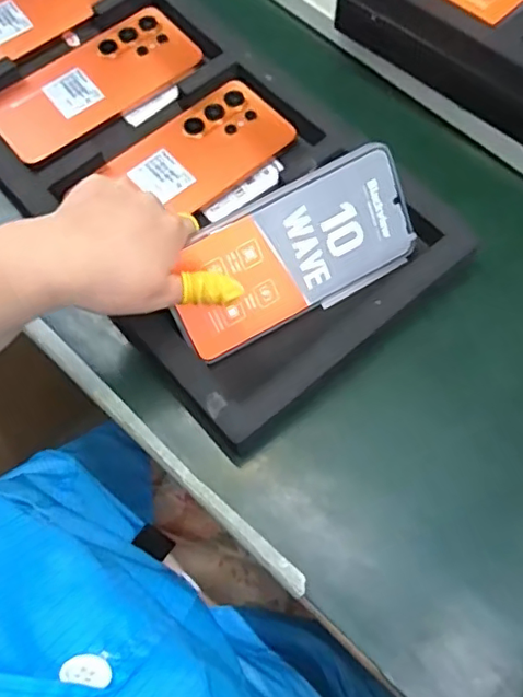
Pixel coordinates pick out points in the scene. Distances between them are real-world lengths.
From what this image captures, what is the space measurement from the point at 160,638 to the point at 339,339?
0.208m

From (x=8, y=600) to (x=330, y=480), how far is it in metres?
0.239

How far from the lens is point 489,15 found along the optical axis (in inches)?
18.00

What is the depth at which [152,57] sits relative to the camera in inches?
20.55

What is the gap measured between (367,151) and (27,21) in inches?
12.89

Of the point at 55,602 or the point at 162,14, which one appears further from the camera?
the point at 162,14

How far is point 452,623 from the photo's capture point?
1.269 feet

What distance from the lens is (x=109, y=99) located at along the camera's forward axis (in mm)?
502

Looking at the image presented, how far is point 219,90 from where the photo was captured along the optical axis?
19.68 inches

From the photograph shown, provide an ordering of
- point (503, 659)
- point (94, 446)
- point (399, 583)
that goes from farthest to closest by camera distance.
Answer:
point (94, 446) > point (399, 583) > point (503, 659)

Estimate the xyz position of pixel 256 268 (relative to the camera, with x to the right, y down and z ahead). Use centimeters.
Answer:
(-0.4, -5.0, 40.4)

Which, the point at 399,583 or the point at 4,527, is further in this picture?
the point at 399,583

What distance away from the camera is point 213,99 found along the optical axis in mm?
498

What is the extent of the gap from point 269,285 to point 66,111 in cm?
23.2

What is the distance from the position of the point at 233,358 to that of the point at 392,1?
0.920 ft

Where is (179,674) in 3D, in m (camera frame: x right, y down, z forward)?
(-0.035, 0.141, 0.260)

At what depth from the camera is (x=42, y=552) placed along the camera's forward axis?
0.272 meters

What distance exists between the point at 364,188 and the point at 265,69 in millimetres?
151

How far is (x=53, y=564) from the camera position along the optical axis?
10.67 inches

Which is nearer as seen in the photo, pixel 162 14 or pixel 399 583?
pixel 399 583

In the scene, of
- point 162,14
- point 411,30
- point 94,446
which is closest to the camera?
point 411,30

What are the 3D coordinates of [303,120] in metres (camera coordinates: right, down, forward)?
(0.031, -0.171, 0.487)

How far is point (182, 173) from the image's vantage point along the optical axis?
0.474m
